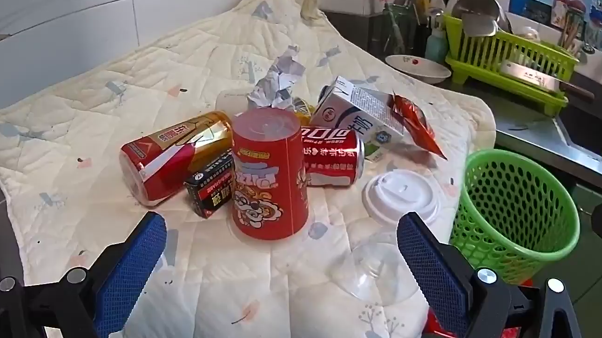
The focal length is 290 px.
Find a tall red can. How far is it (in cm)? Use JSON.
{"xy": [270, 173], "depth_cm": 22.2}
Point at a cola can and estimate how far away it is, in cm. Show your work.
Location: (334, 159)
Opposite edges: (333, 128), (333, 186)
Size in the image = 186 - 128 = 58 px
Real size ≈ 6.5 cm
Depth = focal length * real size / size in the image = 290 * 6.5 / 58 = 32.5 cm
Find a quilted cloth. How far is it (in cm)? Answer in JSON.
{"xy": [205, 322], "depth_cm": 18.9}
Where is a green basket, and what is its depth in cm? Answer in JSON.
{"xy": [517, 210], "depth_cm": 44.1}
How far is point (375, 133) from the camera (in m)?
0.342
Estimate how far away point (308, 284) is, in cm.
22.3
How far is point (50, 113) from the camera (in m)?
0.325
